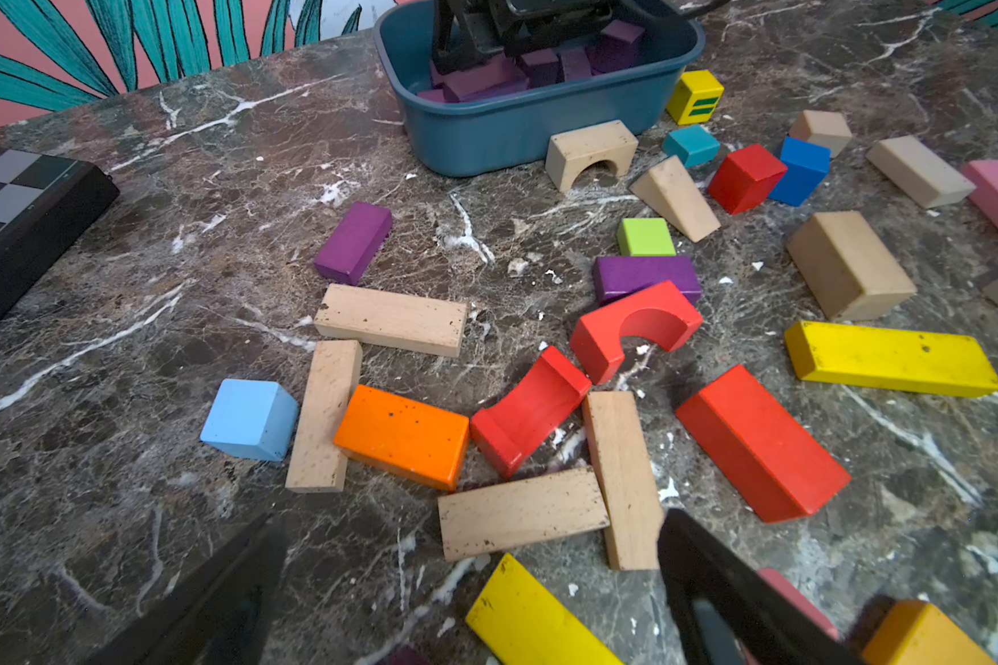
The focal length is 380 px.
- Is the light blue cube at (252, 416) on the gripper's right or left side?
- Left, I think.
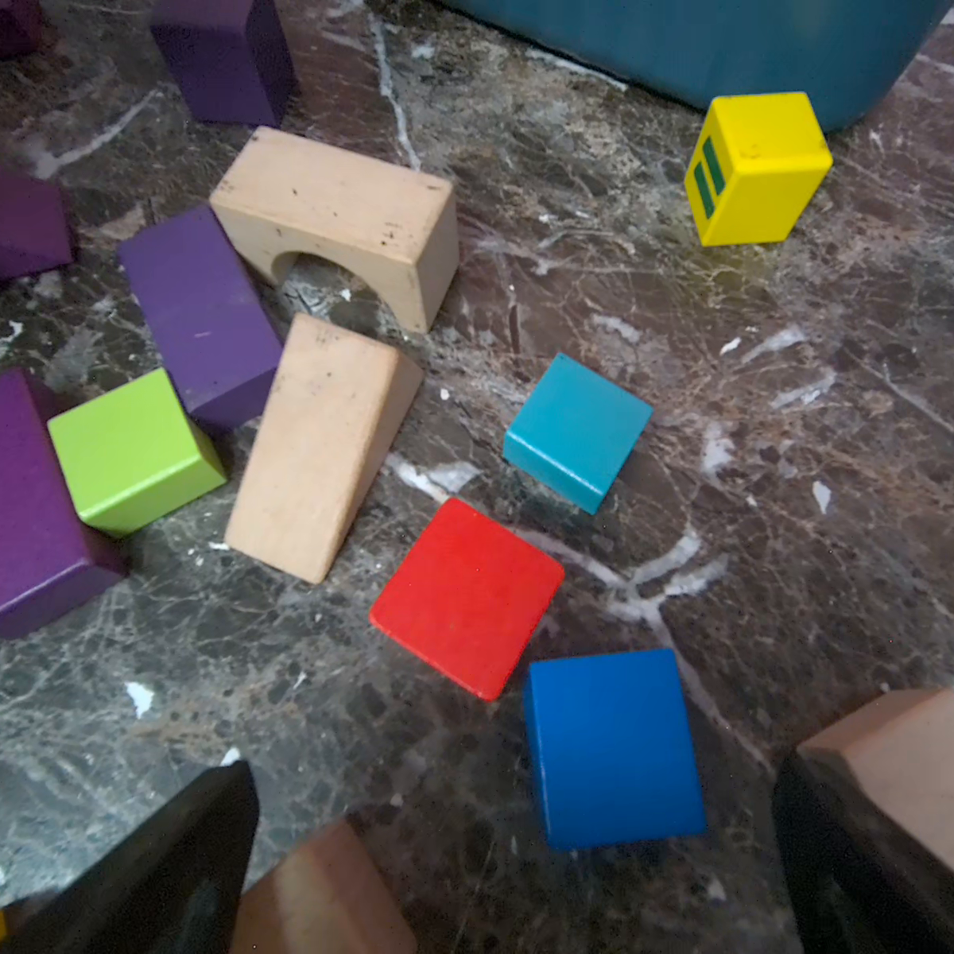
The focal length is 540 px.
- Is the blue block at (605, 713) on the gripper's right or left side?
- Right, I think.
